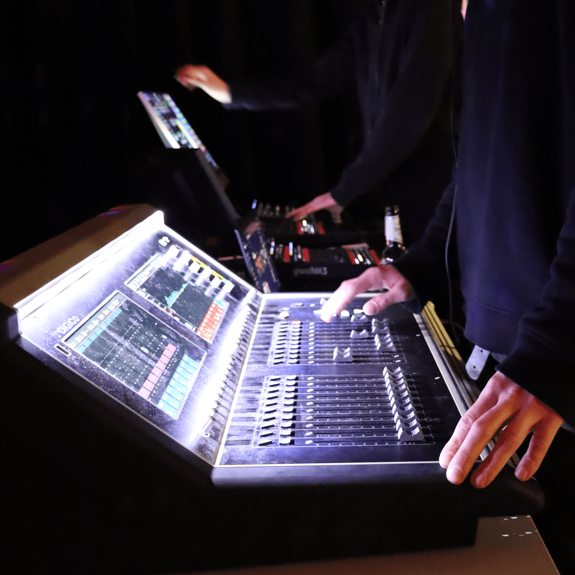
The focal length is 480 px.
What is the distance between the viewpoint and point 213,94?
2283 millimetres

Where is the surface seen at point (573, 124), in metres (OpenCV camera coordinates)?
(0.41, -0.24, 0.70)

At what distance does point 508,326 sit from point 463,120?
0.44 metres

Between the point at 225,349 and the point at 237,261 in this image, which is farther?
the point at 237,261

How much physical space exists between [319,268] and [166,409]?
3.11 feet

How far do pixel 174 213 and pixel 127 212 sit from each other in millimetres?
476

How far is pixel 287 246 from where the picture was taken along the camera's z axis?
177 cm

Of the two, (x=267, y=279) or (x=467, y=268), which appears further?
(x=267, y=279)

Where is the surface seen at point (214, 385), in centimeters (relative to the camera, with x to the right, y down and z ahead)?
(-11, 15, 76)

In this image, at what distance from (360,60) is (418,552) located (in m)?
2.29

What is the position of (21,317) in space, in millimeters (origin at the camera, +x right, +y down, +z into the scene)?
(-294, 33, 535)

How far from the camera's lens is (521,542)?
62 centimetres

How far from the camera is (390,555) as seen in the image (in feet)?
1.98

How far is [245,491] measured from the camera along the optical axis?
1.83 feet

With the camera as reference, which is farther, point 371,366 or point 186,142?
point 186,142

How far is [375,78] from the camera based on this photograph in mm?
2111

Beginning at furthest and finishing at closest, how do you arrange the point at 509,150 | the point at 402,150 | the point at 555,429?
the point at 402,150 → the point at 509,150 → the point at 555,429

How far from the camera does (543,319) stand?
61cm

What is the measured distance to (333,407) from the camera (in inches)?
28.5

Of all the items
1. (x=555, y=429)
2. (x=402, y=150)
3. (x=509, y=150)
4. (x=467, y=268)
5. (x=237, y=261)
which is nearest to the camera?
(x=555, y=429)

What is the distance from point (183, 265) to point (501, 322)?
0.64m

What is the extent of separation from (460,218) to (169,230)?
0.64 metres

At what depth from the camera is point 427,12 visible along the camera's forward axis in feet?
5.51
